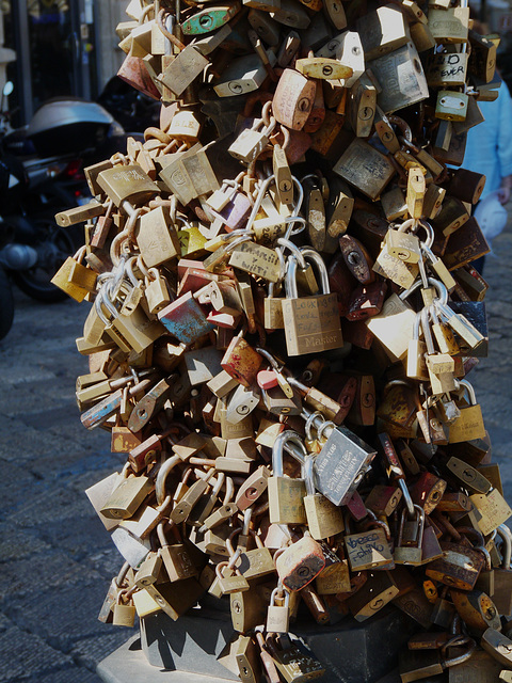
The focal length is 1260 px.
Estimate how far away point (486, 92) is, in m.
1.159
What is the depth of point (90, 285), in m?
1.264
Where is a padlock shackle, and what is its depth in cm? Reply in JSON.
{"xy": [319, 266], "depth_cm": 112.2}
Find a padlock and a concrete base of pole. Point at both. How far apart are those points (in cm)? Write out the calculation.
Padlock: at (309, 317), depth ≈ 110.3 cm
Concrete base of pole: at (216, 632), depth ≈ 121.3 cm
Offset across the image ≈ 31.3 cm
Depth offset = 121.3 - 110.3 = 11.0 cm
Straight-line distance = √(offset across the image² + depth offset²) = √(31.3² + 11.0²) = 33.2 cm
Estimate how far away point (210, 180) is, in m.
1.161
